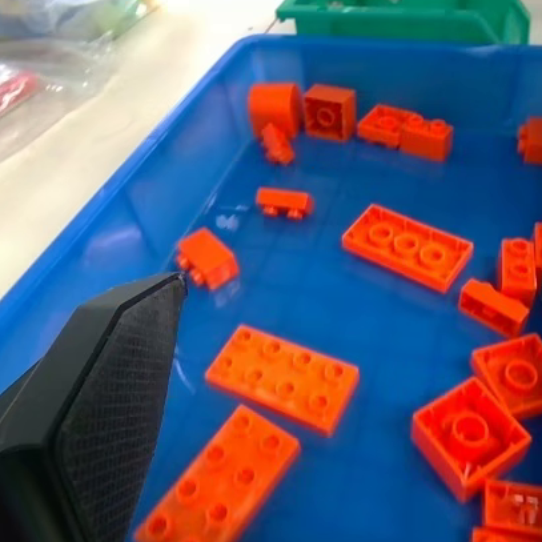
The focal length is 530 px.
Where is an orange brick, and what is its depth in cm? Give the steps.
Position in the image: (203, 516)
Endpoints: (188, 469), (250, 521)
Size in the image = √((250 − 188)² + (521 − 469)²) = 81 px
Physical size ≈ 2.9 cm
Depth = focal length × physical size / size in the image = 530 × 2.9 / 81 = 19.0 cm
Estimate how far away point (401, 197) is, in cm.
31.0
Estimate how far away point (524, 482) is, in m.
0.186
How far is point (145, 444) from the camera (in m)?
0.080
